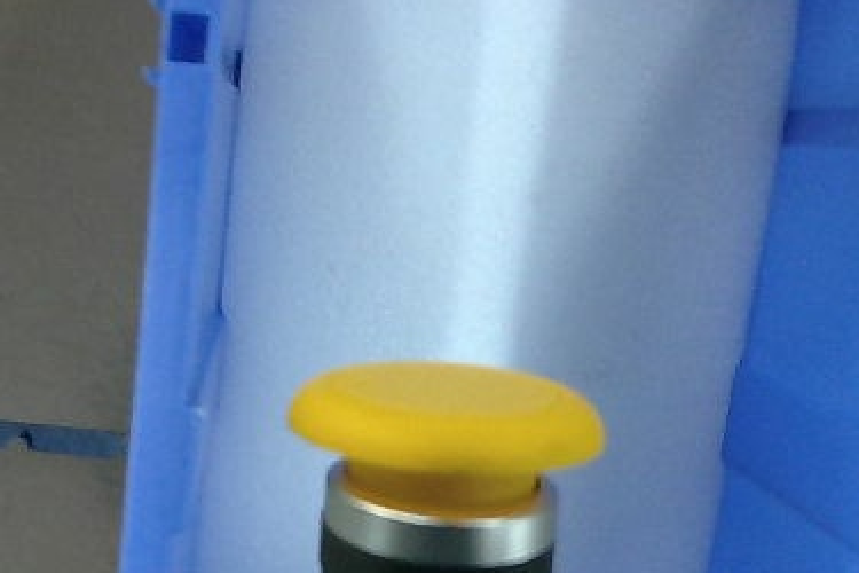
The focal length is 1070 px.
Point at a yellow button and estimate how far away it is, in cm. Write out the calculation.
Location: (450, 438)
Edges: (308, 438), (603, 438)
Apparent size = 603 - 308 = 295 px
True size ≈ 4.0 cm
Distance = focal length · true size / apparent size = 1070 · 4.0 / 295 = 14.5 cm
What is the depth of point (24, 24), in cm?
35.3
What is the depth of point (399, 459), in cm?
13.4
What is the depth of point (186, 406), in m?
0.240
